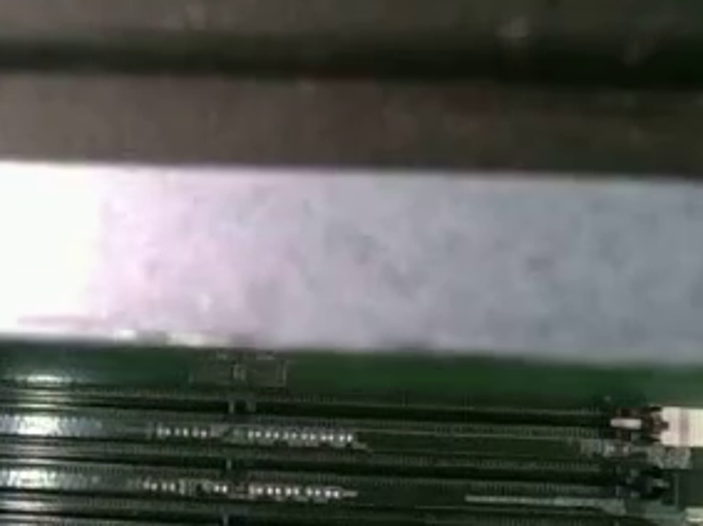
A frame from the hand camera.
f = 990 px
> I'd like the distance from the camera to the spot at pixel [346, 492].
I'd say 179mm.
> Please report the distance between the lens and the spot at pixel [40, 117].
It's about 36mm away.
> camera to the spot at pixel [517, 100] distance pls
Estimated at 35mm.
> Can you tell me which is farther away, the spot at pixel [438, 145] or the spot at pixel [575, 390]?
The spot at pixel [575, 390] is the farther one.
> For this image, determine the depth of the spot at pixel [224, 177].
35mm or so.
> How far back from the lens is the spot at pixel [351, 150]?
I'd estimate 35mm.
